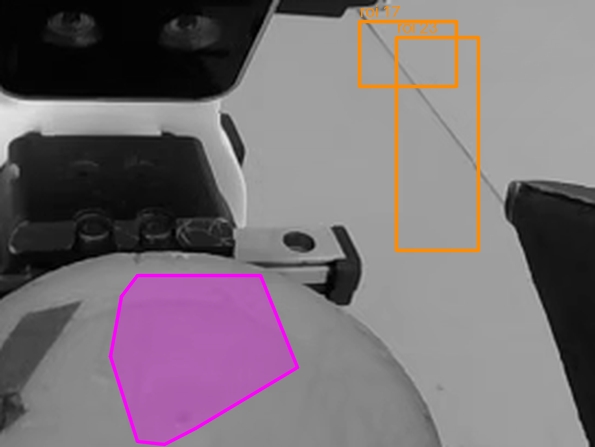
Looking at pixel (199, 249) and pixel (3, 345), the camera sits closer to pixel (3, 345).
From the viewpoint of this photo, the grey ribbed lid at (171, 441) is 7.3 cm away.
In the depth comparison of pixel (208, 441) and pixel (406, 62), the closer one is pixel (208, 441).
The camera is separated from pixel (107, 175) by 14.9 cm.
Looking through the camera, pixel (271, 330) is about 8.6 cm away.
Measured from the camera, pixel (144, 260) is 9.4 cm away.
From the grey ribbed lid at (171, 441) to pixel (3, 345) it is 2.0 cm.
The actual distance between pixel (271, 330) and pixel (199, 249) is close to 4.9 cm.
